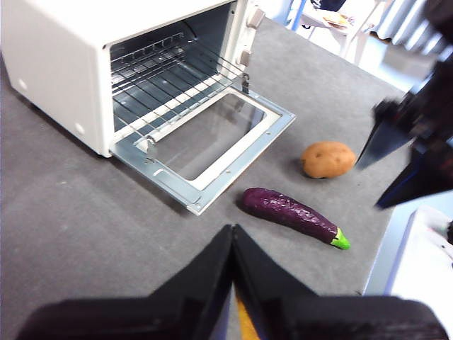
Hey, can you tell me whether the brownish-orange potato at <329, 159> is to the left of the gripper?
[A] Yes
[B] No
B
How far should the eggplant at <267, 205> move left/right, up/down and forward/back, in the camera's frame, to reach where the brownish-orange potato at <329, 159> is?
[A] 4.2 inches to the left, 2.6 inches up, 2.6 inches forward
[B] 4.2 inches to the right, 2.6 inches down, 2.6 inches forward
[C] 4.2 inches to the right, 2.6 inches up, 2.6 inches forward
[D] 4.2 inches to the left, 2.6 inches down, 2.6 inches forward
C
